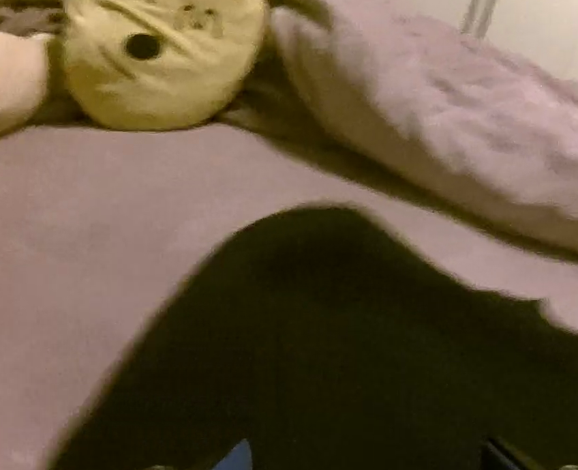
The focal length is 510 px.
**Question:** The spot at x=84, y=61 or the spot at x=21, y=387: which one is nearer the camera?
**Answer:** the spot at x=21, y=387

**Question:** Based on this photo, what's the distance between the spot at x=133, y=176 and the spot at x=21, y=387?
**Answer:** 0.291 metres

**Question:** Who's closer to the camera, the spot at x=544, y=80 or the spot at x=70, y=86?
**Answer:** the spot at x=70, y=86

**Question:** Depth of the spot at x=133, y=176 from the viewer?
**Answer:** 0.502 metres

